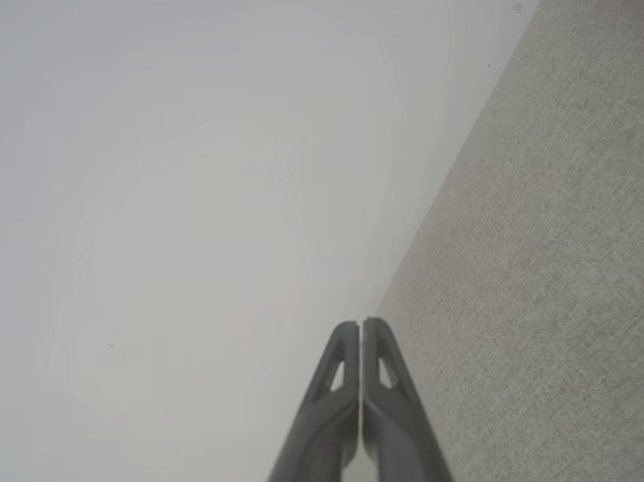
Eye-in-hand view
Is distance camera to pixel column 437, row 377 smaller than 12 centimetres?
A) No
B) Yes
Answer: A)
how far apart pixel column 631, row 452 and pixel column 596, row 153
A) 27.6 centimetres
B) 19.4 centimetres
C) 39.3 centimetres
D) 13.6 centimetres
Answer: D)
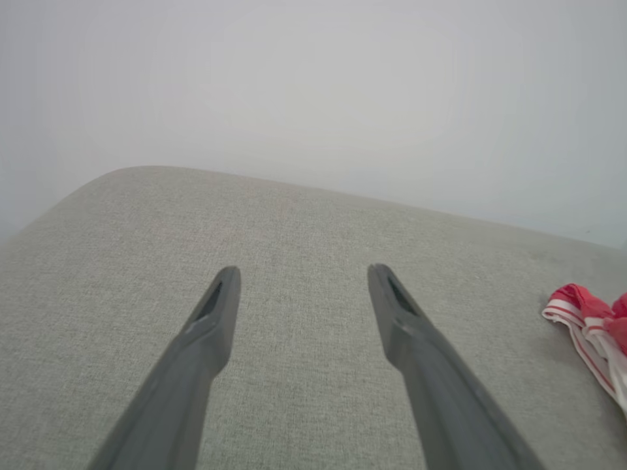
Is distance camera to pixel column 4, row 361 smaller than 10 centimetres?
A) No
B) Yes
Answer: A)
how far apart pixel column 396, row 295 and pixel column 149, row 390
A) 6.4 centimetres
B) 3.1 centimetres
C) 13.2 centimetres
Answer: A)
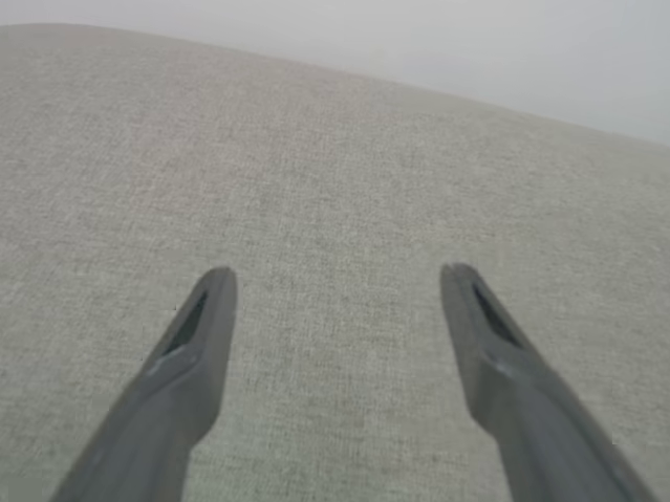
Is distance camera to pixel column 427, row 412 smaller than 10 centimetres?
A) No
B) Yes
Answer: A)
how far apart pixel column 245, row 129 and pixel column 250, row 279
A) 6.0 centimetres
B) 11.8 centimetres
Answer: B)
